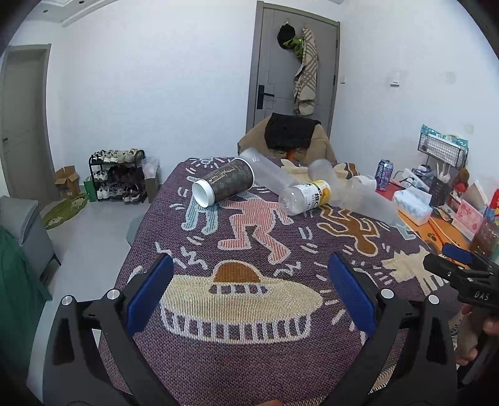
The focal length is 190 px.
Question: Is the left half of the image free of the part of the shoe rack at (139, 155)?
Answer: no

Question: Someone directly in front of the camera, looking back at it, wants to face the tissue box at (409, 205). Should they turn right or left?
Answer: left

Question: Is it false that the dark garment at (286, 133) is bigger than the dark grey patterned paper cup in real life?
Answer: no

Question: If you swept your gaze across the photo from one side edge to the other, which edge, left or right, should you start from to reach the tissue box at (409, 205) as late as possible?
Answer: left

